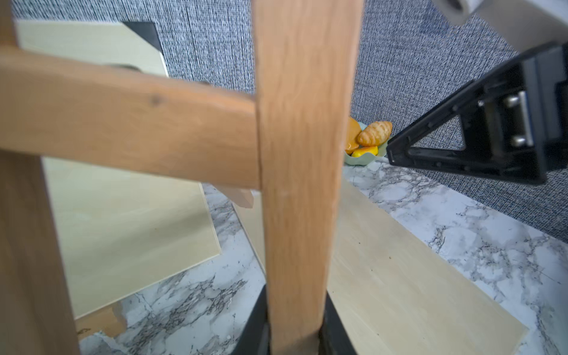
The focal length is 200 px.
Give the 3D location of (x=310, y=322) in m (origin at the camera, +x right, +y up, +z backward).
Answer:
(0.009, -0.046, -0.066)

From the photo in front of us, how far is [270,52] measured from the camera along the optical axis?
3.9cm

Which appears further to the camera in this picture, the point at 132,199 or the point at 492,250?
the point at 492,250

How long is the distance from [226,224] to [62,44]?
1.034 ft

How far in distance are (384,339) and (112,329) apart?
0.356 m

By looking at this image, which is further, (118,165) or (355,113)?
(355,113)

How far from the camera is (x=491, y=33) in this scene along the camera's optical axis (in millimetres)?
424

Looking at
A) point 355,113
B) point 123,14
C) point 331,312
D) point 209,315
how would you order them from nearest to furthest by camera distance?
point 331,312, point 209,315, point 123,14, point 355,113

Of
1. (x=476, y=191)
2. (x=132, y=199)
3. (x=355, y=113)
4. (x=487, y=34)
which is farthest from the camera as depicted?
(x=355, y=113)

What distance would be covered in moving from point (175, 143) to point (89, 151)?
0.071ft

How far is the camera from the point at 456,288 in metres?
0.318

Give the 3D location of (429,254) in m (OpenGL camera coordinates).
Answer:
(0.273, -0.135, -0.365)

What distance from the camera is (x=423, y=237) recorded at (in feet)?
1.309

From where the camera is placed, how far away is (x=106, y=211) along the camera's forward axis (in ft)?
0.835

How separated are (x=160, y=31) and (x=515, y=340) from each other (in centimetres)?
76.2

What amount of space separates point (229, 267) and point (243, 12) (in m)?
0.527

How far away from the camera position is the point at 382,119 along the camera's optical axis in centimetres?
67.7

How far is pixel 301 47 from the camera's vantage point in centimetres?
3.9

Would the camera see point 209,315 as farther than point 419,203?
No

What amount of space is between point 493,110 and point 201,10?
526 mm

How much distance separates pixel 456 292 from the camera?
31.4 cm

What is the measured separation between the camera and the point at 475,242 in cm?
38.9

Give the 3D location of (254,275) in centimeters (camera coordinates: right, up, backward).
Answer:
(-4.7, -15.3, -33.5)
